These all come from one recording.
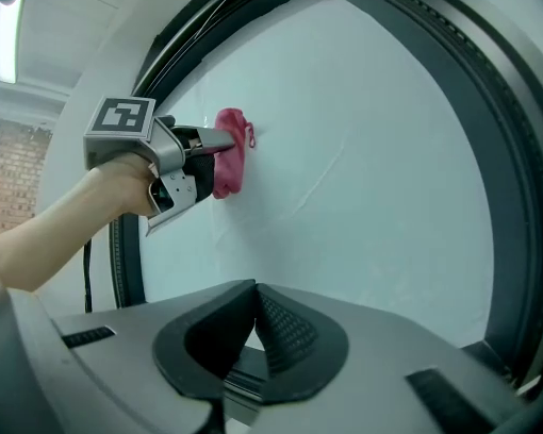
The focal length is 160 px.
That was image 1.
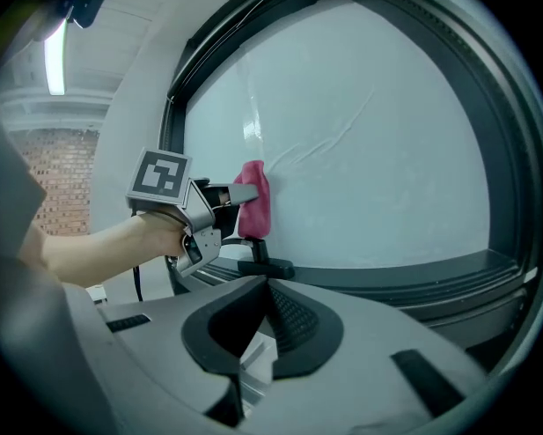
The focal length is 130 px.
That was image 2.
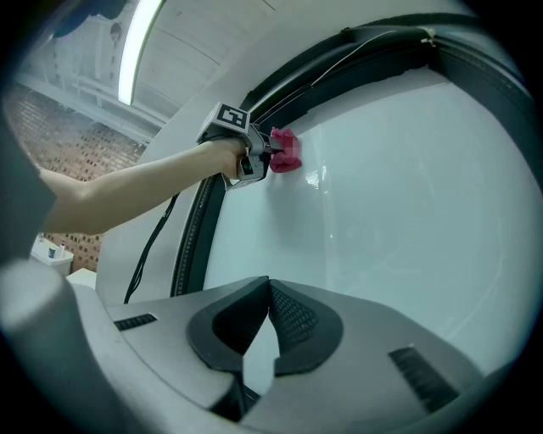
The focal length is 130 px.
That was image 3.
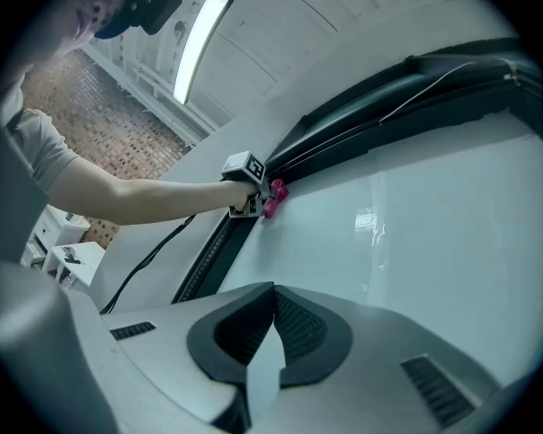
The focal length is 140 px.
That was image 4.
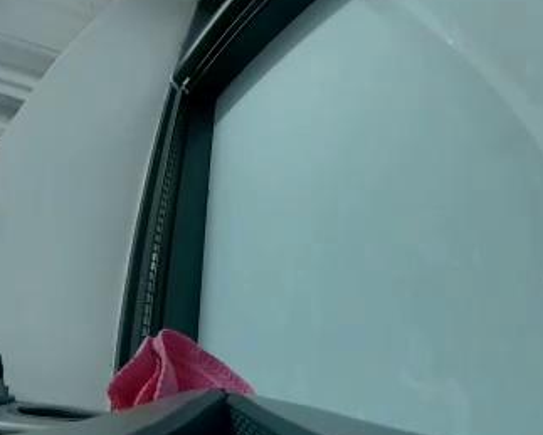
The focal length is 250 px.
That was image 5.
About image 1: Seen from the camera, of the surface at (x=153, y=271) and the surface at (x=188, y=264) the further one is the surface at (x=153, y=271).
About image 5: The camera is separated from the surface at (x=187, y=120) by 49.2 cm.
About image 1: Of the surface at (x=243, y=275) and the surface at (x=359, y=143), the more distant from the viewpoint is the surface at (x=243, y=275).
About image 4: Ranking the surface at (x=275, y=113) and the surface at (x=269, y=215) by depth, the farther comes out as the surface at (x=275, y=113).
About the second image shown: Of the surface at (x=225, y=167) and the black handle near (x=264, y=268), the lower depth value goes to the black handle near (x=264, y=268).
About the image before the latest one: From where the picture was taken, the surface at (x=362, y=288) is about 13.9 cm away.
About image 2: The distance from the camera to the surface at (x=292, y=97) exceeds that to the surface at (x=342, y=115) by 3.8 cm.
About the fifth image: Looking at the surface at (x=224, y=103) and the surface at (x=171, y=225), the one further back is the surface at (x=224, y=103).
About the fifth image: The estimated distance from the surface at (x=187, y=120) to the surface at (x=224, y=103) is 9.9 cm.
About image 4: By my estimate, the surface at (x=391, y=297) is 10.7 cm from the camera.
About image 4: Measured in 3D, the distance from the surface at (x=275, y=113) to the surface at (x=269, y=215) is 79.9 cm.
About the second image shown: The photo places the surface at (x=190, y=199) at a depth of 13.7 cm.
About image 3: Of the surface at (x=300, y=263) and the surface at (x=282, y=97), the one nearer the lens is the surface at (x=300, y=263).
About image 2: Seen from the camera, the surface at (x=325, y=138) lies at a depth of 19.8 cm.
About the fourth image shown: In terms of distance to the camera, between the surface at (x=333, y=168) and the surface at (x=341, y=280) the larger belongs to the surface at (x=333, y=168).
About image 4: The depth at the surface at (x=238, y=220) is 46.7 cm.
